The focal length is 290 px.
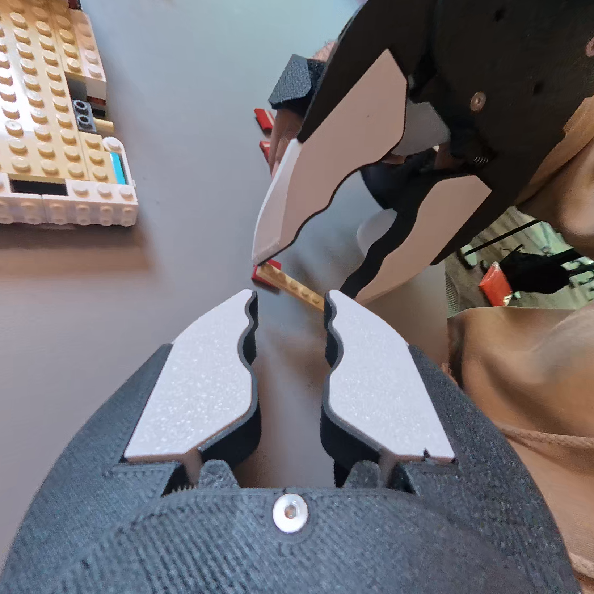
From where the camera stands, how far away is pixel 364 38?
102 millimetres

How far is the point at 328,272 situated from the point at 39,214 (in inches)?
6.20

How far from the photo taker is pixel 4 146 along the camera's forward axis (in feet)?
0.35

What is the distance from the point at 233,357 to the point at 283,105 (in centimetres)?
11.2

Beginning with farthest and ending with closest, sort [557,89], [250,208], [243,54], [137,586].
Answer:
[243,54], [250,208], [557,89], [137,586]

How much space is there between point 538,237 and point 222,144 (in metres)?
4.25

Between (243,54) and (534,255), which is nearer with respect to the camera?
(243,54)

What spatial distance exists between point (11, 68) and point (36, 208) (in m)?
0.06

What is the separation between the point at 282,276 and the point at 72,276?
0.09m

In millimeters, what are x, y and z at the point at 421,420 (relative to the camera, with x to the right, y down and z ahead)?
(30, 30, 69)

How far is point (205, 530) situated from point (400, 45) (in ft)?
0.48

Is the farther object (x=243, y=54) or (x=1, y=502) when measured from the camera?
(x=243, y=54)

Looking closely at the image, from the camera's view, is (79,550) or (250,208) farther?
(250,208)

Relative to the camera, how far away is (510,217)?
3133 millimetres

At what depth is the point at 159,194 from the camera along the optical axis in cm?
15.8

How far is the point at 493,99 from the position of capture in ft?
0.37

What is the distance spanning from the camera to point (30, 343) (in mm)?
105

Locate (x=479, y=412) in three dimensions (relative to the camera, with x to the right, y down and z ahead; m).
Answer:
(0.045, 0.029, 0.072)

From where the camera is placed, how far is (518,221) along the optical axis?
3190mm

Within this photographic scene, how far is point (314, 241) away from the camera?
0.21 metres

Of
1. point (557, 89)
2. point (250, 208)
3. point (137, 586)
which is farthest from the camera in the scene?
point (250, 208)

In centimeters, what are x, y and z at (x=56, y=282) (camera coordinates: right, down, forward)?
(-9.8, -0.5, 11.7)

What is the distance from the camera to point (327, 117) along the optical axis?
0.11 m
